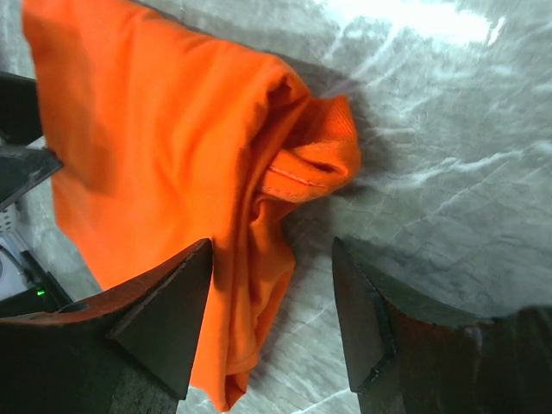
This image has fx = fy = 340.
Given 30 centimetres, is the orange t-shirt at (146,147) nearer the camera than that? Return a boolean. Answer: true
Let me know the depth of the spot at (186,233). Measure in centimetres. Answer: Depth: 17.1 centimetres.
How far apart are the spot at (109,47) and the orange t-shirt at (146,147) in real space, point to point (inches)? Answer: I'd say 2.2 inches.
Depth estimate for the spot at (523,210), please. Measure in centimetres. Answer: Maybe 10.3 centimetres.
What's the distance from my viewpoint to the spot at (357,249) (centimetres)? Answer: Roughly 14.5 centimetres from the viewpoint.
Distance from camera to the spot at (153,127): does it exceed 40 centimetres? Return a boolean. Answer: false
